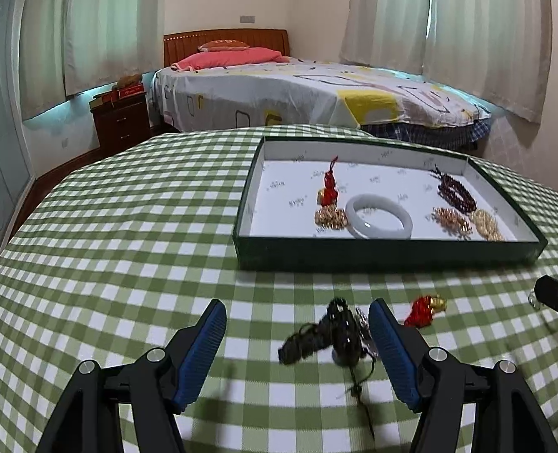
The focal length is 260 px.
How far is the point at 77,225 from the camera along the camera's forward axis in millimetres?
252

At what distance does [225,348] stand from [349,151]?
0.30 m

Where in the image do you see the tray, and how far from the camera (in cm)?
(386, 255), 18.0 cm

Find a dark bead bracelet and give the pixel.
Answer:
(456,191)

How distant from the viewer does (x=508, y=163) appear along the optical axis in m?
1.16

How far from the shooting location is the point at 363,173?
325 millimetres

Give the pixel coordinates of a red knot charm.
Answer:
(331,187)

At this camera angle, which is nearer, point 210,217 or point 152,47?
point 210,217

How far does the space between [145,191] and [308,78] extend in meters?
0.60

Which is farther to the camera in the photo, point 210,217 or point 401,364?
point 210,217

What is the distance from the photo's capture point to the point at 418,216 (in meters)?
0.25

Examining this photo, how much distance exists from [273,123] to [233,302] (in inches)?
24.78

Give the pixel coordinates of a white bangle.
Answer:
[379,222]

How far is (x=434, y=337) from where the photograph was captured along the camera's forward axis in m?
0.14

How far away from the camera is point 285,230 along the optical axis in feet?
0.76

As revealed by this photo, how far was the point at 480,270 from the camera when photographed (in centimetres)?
18.7

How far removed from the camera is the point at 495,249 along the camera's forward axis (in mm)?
171

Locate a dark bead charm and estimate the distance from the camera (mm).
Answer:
(341, 336), 139 mm

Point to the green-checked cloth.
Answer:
(131, 228)

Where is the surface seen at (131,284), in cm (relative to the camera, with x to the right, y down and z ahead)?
(-12.4, 4.6, 18.5)

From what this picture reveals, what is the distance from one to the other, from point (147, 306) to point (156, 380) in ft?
0.42

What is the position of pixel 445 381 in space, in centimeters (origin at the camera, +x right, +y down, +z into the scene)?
(4.8, 4.5, 5.3)

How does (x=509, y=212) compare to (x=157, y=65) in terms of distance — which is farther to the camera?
(x=157, y=65)
